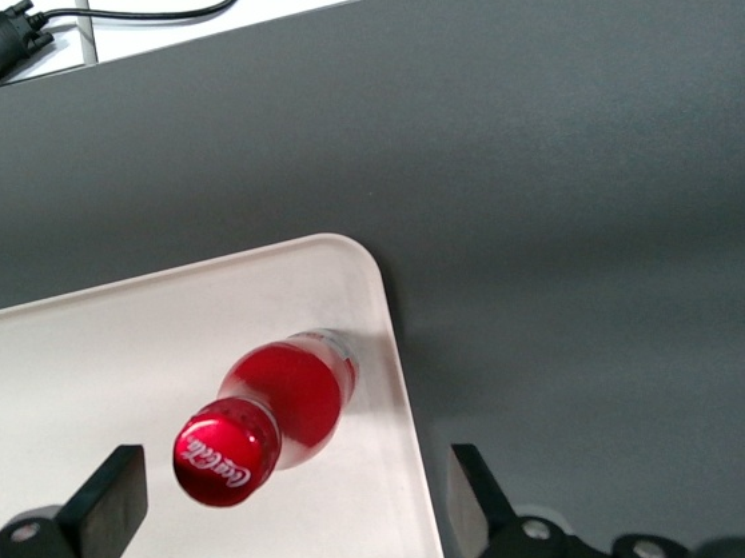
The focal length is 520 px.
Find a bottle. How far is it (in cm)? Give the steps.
Position in the image: (283, 397)
Endpoints: (232, 366), (295, 465)
Span in the image = √((295 - 232)² + (465 - 366)²) = 117 px
True span ≈ 4.9 cm
Depth = focal length × true span / span in the image = 520 × 4.9 / 117 = 21.8 cm
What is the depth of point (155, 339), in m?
0.33
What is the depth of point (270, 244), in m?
0.33
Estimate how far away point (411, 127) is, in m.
0.32
